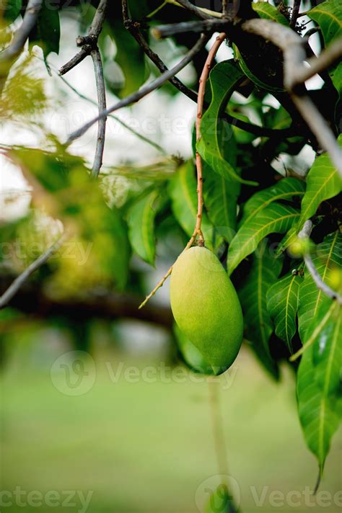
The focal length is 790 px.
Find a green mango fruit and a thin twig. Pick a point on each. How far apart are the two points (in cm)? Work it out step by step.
Green mango fruit: pixel (206, 307), depth ≈ 67.6 cm
Thin twig: pixel (198, 162), depth ≈ 70.2 cm
Difference across the image ≈ 12.7 cm
Depth difference = 70.2 - 67.6 = 2.6 cm
Total distance = sqrt(difference across the image^2 + depth difference^2) = sqrt(12.7^2 + 2.6^2) = 13.0 cm
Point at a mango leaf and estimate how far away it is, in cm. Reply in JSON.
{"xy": [259, 305], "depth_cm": 80.2}
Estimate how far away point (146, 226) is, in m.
0.917
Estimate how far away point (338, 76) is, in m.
0.685
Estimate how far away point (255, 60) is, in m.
0.684
